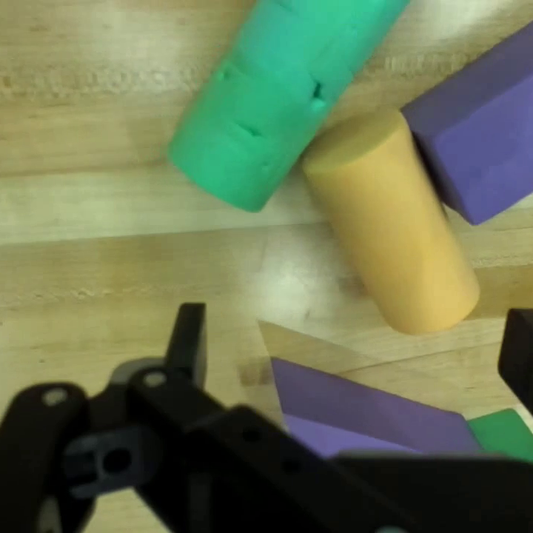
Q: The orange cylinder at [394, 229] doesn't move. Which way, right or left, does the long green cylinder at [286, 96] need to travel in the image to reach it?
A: right
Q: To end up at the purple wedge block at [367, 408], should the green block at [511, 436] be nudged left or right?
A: left
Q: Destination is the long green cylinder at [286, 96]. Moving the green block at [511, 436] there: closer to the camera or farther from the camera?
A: closer
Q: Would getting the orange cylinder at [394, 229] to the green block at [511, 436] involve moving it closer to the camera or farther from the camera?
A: farther
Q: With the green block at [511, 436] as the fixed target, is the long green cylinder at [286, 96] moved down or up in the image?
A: down
